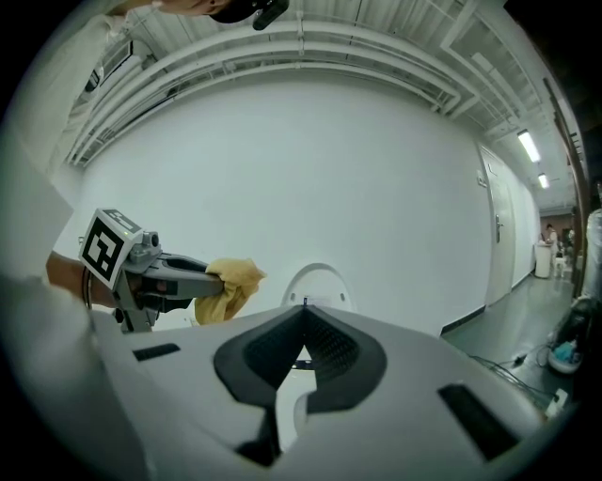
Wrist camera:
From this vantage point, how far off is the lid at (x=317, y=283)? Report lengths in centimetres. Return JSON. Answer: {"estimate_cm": 71.2}
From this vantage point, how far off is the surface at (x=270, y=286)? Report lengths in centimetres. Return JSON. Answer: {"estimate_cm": 75.1}
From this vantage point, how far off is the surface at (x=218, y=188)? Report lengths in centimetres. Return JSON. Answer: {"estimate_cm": 77.5}
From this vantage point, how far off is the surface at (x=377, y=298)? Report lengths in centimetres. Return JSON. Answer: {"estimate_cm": 77.1}
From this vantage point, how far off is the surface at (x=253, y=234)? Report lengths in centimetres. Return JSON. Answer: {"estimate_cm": 76.5}
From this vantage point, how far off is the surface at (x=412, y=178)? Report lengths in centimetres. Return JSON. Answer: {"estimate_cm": 79.6}
